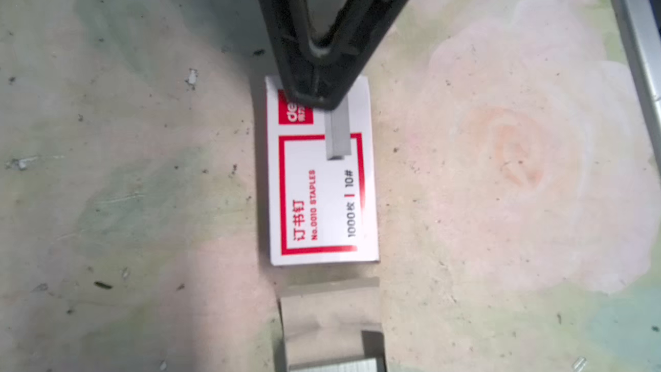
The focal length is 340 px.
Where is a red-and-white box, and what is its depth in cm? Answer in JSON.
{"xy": [322, 205], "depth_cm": 9.6}
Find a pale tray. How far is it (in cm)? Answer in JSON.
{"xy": [329, 312], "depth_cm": 9.3}
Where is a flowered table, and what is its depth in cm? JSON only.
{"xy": [24, 215], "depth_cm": 10.4}
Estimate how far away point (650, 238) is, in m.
0.112
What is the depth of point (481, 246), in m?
0.109
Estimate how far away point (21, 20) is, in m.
0.113
